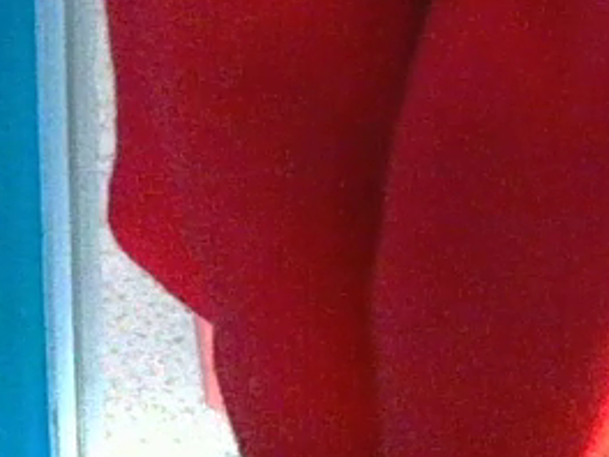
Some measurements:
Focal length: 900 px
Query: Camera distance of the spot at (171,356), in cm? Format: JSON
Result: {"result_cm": 35.6}
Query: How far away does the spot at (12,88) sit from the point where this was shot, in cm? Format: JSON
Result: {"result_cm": 37.7}
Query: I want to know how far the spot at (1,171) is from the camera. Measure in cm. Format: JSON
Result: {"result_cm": 38.7}
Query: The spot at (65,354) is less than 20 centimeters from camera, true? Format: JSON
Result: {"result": false}
